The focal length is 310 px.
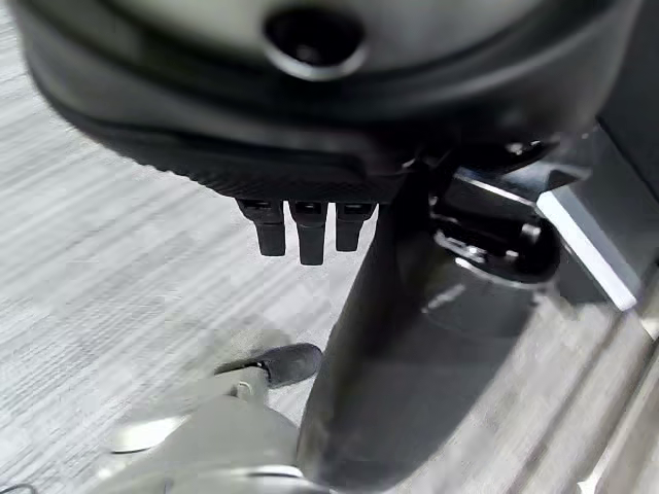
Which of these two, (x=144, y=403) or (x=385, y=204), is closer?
(x=385, y=204)

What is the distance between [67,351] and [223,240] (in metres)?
0.291

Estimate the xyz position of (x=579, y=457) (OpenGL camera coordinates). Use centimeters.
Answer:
(56.0, -48.0, -75.7)

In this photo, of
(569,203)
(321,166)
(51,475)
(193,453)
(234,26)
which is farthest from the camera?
(569,203)

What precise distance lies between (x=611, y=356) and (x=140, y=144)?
1.136 m

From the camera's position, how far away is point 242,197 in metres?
0.089

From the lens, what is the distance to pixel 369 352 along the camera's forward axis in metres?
0.079

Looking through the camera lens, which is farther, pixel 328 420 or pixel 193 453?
pixel 193 453

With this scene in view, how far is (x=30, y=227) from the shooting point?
497 mm

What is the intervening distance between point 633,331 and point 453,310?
1.174 meters

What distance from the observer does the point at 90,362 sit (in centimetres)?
49.9

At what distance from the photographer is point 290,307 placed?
61.1 cm

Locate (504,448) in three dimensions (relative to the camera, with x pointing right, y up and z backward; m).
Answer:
(0.349, -0.420, -0.699)

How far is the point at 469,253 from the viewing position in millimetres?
62

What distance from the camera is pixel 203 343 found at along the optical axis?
0.551m

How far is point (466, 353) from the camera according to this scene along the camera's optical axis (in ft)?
0.226

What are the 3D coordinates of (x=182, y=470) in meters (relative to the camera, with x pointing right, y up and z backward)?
(-0.102, -0.133, -0.197)

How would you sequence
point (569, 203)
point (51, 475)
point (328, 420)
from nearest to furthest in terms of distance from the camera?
point (328, 420) < point (51, 475) < point (569, 203)

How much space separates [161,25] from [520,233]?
69 millimetres

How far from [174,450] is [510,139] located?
0.879ft

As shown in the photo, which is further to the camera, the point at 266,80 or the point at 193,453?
the point at 193,453

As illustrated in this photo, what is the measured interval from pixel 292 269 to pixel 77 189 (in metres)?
0.384

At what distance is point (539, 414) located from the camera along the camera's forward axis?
746 millimetres
